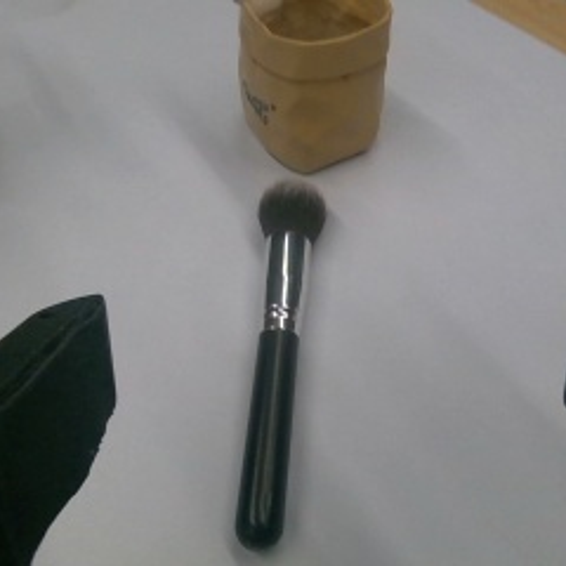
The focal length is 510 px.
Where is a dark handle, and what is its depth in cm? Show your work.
Location: (270, 418)
Edges: (246, 436), (288, 442)
Apparent size = √((288 - 246)² + (442 - 436)²) = 42 px
True size ≈ 1.5 cm
Depth = focal length · true size / apparent size = 510 · 1.5 / 42 = 18.2 cm
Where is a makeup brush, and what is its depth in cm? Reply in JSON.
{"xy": [291, 208], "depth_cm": 23.9}
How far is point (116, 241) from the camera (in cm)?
25.8
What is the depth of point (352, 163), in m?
0.29
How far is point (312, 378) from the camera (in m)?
0.21
